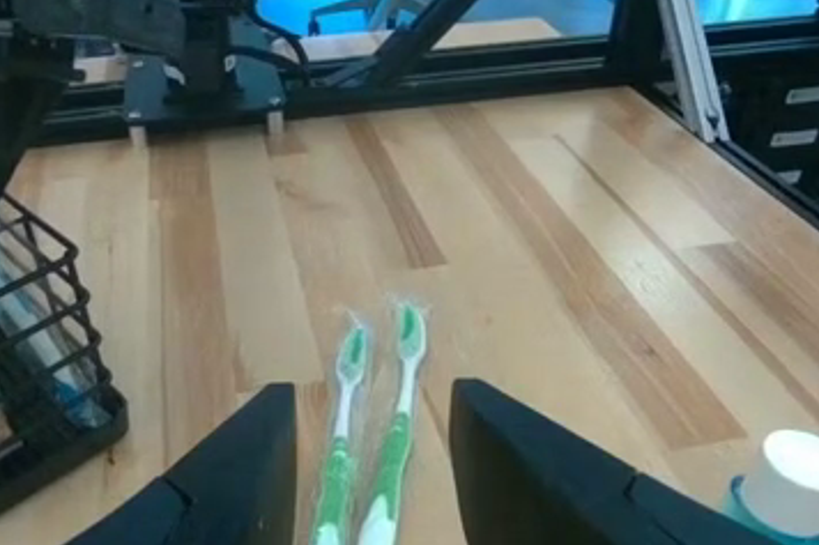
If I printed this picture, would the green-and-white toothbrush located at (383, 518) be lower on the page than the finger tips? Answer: yes
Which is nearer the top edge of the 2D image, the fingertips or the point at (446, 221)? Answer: the point at (446, 221)
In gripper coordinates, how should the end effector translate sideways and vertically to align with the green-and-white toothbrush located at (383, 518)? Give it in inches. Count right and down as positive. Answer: (0.6, 5.2)
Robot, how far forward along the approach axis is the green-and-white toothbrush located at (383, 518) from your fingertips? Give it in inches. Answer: 5.6
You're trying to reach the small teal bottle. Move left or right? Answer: right
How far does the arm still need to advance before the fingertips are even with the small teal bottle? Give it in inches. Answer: 2.9
